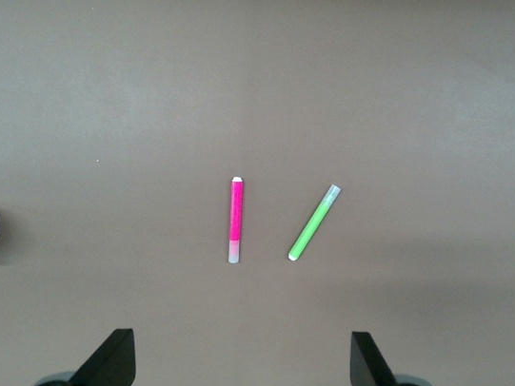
Input: fingertips to the green pen, forward component along the gripper's pointing direction only?
Output: Roughly 39.7 centimeters.
Input: Please check if the fingers are aligned to the green pen within 3.3 centimeters.
Output: No.
